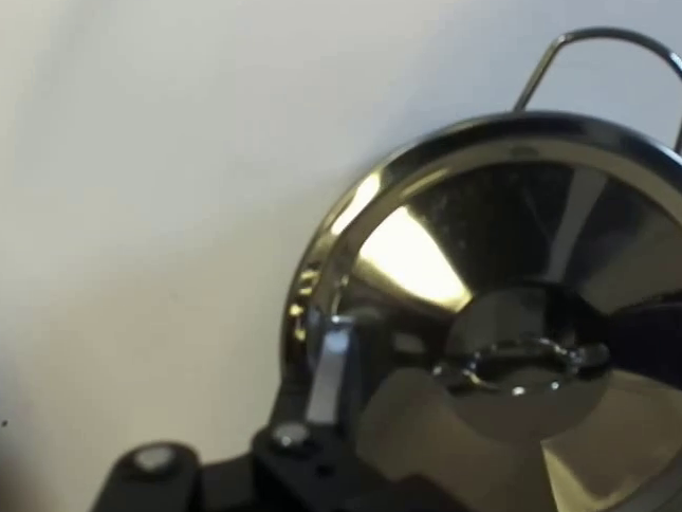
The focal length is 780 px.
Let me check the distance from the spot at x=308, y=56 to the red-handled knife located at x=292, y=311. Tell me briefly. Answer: I can't tell, because I don't see any red-handled knife.
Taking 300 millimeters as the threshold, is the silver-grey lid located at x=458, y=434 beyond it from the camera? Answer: no
